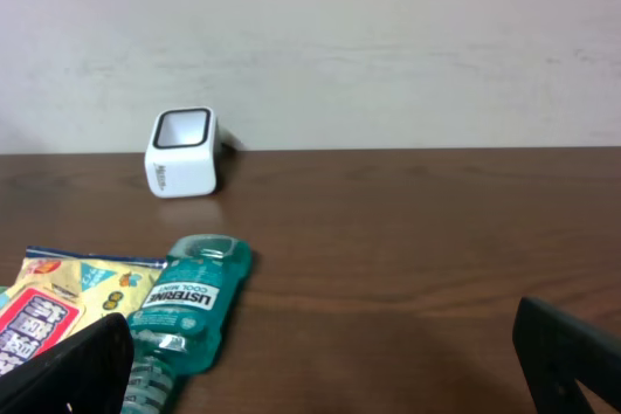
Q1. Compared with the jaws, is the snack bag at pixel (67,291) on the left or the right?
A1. left

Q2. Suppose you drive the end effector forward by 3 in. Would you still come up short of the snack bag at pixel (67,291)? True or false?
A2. true

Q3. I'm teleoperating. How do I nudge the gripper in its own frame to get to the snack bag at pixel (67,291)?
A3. left by 7.8 in; down by 4.7 in; forward by 6.8 in

